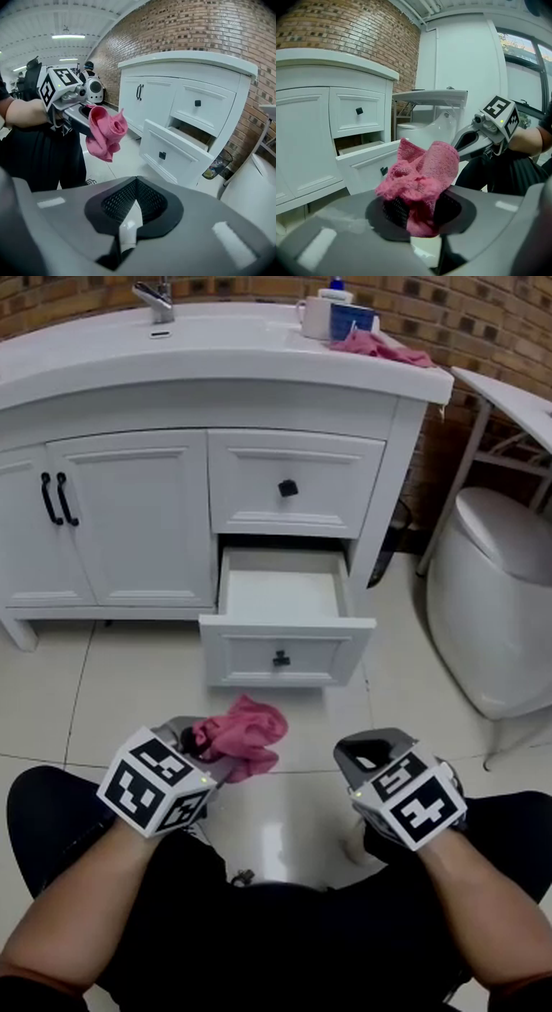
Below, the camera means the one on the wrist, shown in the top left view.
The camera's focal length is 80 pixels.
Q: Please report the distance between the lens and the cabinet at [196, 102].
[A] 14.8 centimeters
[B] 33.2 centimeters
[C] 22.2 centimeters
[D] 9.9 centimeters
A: B
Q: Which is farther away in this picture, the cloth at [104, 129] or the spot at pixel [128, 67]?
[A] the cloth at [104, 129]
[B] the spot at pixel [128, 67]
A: B
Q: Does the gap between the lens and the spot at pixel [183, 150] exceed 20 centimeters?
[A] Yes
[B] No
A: A
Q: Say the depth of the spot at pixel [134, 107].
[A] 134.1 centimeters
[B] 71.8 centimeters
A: B
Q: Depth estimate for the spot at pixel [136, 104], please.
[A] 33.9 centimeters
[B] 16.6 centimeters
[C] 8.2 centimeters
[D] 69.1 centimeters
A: D
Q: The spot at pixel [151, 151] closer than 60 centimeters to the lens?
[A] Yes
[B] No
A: A
